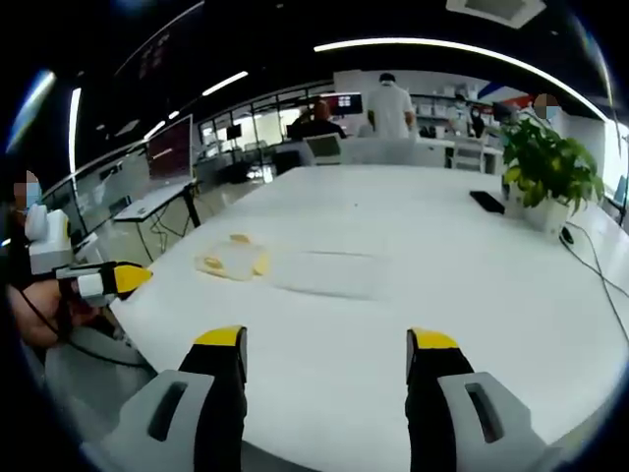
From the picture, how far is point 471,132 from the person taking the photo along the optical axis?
10.470 ft

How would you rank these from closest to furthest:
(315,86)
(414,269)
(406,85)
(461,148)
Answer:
(414,269) < (461,148) < (406,85) < (315,86)

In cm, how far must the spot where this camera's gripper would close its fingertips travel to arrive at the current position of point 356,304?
16.7

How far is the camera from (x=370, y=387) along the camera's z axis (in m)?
0.177

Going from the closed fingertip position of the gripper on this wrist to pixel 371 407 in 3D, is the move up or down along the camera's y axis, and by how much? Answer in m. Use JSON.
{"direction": "down", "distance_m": 0.115}

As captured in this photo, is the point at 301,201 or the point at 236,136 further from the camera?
the point at 236,136

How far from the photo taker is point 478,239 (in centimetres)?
37.3

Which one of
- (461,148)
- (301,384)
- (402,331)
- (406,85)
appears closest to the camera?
(301,384)

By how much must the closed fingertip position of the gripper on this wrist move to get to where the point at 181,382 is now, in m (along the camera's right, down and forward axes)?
(-0.063, -0.003, -0.078)

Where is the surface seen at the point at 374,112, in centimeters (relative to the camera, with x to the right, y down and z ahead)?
(65.9, -161.4, 224.5)

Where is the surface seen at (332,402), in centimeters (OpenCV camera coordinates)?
(1.0, 17.0, 16.8)

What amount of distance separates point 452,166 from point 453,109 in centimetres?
237.9

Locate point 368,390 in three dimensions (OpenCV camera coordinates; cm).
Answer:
(4.7, 16.0, 17.4)

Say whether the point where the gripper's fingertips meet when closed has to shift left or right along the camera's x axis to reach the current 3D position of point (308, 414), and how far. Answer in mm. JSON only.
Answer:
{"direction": "left", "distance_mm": 27}

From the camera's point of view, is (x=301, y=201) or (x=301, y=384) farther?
(x=301, y=201)

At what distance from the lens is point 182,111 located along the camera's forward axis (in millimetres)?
4163

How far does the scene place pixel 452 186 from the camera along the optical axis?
68.9cm

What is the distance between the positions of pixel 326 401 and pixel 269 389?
0.065m

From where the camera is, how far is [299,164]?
14.609 ft

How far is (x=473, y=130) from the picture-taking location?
10.436 feet

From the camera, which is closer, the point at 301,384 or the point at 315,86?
the point at 301,384

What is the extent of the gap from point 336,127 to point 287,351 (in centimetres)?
233.7

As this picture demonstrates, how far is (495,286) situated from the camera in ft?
0.833

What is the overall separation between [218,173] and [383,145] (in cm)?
481.3

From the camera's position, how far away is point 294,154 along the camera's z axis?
441.0 cm

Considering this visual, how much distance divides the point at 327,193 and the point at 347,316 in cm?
52.5

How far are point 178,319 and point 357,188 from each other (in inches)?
26.73
